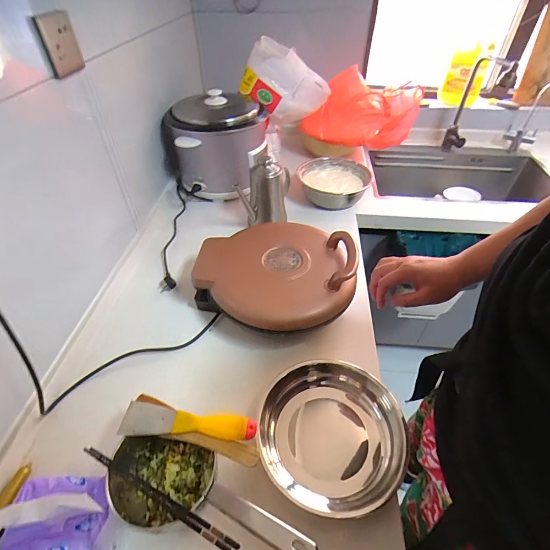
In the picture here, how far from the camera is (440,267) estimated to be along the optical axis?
483 mm

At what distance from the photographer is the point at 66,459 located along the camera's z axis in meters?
0.544

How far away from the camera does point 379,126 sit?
3.853ft

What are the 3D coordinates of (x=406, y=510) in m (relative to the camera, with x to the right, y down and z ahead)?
(0.208, 0.373, 0.523)

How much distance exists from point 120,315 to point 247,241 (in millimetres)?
333

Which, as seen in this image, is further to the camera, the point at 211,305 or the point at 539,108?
the point at 539,108

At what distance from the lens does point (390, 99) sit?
1132mm

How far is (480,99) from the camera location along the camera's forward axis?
4.817ft

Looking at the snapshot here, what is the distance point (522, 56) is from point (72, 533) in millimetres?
1983

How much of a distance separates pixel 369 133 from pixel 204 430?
3.656 feet

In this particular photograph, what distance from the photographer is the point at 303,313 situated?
63.4 centimetres

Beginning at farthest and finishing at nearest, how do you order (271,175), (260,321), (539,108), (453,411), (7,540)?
(539,108), (271,175), (260,321), (7,540), (453,411)

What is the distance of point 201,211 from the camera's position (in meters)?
1.046

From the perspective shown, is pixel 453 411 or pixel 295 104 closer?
pixel 453 411

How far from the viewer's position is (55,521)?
412 mm

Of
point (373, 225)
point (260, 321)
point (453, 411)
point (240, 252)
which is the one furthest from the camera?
point (373, 225)

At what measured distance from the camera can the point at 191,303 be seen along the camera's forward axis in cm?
77.7

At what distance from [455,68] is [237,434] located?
5.112 ft

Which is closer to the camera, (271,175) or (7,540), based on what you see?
(7,540)

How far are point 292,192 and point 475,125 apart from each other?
88.2 cm

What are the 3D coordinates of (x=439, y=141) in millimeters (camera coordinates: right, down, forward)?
(718, -581, 1440)

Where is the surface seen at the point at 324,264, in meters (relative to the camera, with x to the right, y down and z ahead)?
(0.108, -0.024, 0.726)

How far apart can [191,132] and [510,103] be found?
1.331 meters
